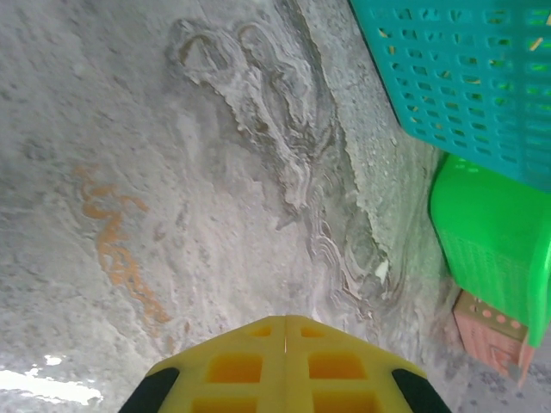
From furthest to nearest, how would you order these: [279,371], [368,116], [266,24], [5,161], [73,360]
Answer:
[368,116], [266,24], [73,360], [5,161], [279,371]

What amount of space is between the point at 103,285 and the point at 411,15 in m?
0.164

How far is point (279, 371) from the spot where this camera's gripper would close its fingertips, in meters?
0.030

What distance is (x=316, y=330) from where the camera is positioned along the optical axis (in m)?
0.080

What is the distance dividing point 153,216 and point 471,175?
0.813 ft

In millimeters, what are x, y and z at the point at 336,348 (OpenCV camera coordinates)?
(12, 30, 71)

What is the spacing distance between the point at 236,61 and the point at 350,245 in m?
0.141

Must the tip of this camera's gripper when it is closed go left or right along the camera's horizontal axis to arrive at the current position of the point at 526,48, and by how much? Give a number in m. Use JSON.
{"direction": "right", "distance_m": 0.087}

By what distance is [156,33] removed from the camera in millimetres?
109

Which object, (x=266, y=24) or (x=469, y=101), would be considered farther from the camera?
(x=469, y=101)

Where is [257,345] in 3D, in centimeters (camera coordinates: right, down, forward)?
(-0.5, 3.0, 7.3)

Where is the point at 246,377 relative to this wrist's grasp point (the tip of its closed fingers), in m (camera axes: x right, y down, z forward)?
(-0.008, 0.001, -0.021)

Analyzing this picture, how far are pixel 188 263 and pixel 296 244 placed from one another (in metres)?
0.066

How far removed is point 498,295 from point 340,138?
10.11 inches

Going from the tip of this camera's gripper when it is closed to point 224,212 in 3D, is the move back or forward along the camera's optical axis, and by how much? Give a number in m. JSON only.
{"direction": "forward", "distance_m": 0.053}

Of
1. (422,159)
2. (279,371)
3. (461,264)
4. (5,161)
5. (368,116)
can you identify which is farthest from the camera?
(461,264)

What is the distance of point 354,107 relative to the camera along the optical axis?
0.634ft

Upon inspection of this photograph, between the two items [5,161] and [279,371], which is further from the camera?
[5,161]

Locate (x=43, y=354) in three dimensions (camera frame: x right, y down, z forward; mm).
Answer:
(-76, 48, 108)

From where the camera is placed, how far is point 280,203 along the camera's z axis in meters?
0.169

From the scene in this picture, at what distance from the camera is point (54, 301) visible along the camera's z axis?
4.20 inches

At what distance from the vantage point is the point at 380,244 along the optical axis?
0.845ft

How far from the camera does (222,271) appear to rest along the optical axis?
0.153m

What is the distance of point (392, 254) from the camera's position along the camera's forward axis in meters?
0.275

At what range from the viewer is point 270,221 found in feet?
0.550

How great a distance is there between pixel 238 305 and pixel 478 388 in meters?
0.783
